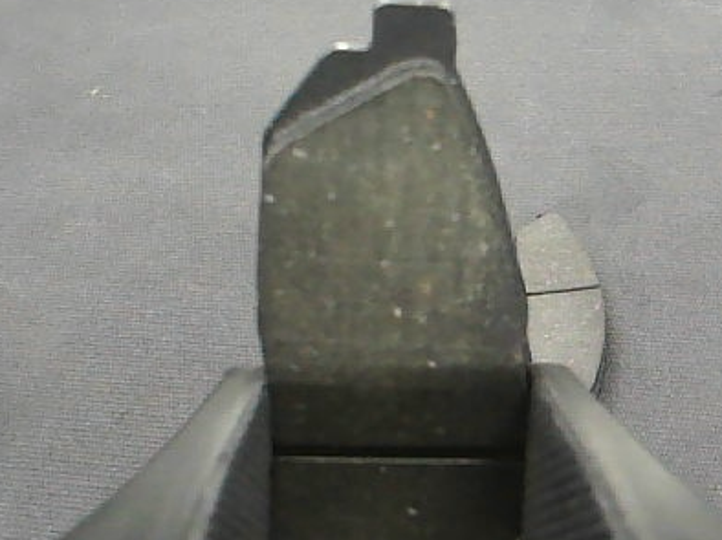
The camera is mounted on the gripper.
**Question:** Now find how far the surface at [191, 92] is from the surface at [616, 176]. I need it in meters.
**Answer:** roughly 0.264 m

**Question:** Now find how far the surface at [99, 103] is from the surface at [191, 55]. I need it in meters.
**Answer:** roughly 0.067 m

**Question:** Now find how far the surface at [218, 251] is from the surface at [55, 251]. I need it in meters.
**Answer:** roughly 0.088 m

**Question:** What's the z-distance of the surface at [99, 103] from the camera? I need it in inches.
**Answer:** roughly 22.1 in

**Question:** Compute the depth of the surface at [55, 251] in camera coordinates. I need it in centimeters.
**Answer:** roughly 47.9 cm

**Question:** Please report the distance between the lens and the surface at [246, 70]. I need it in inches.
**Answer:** roughly 22.3 in

